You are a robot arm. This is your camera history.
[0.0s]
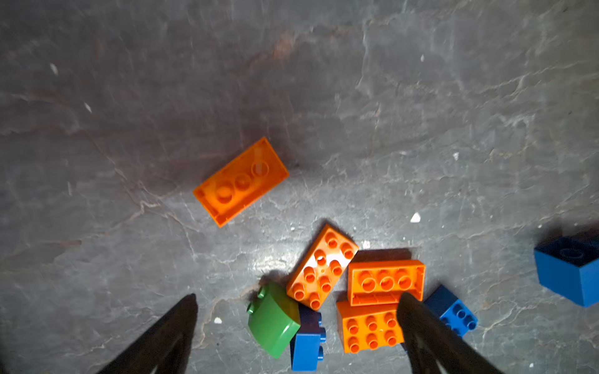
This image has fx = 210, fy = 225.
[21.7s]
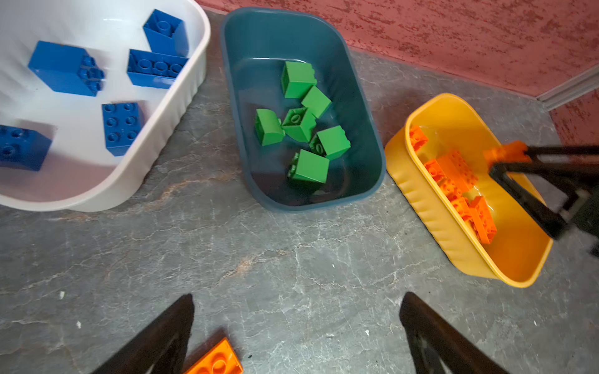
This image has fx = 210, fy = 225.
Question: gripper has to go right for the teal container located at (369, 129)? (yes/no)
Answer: yes

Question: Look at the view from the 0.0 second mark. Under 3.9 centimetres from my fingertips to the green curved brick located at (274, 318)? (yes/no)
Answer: no

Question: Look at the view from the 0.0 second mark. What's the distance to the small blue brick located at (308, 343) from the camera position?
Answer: 15.9 centimetres

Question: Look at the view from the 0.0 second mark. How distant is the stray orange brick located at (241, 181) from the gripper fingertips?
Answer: 8.9 centimetres

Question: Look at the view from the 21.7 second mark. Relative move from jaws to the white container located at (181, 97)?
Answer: left: 11.9 centimetres, up: 6.6 centimetres, forward: 17.7 centimetres

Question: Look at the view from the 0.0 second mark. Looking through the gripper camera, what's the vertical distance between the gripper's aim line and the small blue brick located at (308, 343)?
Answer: down: 8.4 centimetres

